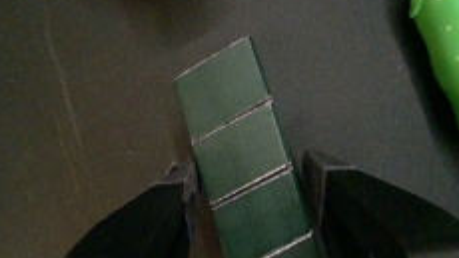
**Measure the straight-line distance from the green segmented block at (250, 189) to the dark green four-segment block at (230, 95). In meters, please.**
About 0.029 m

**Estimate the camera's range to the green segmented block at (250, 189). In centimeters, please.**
About 12.4 cm

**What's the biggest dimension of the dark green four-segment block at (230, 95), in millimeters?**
About 34 mm

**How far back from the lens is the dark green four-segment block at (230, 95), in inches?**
About 5.0 in

